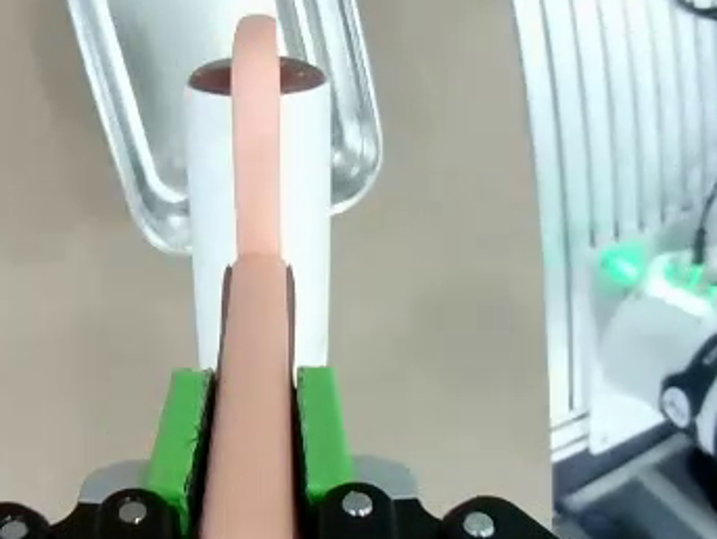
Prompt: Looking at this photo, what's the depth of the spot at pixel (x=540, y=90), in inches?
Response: 24.8 in.

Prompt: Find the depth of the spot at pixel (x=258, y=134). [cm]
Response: 17.3 cm.

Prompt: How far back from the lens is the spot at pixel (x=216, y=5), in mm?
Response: 377 mm.

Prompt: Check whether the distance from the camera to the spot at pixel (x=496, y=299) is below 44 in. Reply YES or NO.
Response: YES.

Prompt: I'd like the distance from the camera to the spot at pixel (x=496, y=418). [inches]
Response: 21.4 in.

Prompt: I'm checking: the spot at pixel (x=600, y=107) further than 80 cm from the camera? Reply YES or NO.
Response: NO.

